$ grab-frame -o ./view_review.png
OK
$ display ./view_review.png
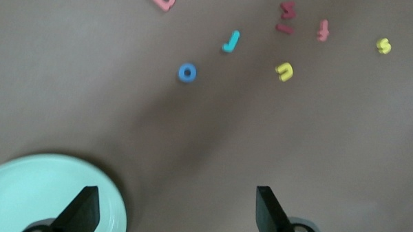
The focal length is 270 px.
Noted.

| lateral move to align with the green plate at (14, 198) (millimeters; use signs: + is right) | -220 |
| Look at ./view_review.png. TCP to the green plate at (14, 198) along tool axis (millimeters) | 165 |
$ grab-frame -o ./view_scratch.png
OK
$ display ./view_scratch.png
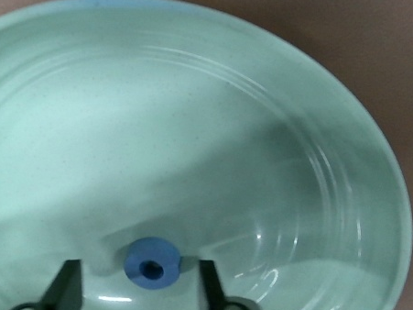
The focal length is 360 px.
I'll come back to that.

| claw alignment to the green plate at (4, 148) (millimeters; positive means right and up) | [-52, 62] |
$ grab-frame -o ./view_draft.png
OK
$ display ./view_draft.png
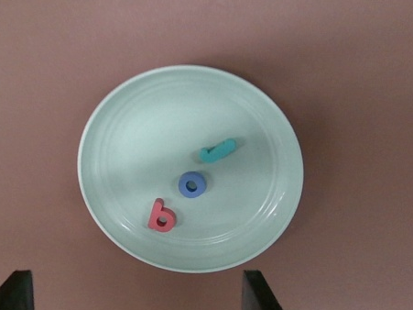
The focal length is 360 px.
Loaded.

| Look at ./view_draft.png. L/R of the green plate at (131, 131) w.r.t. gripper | left |
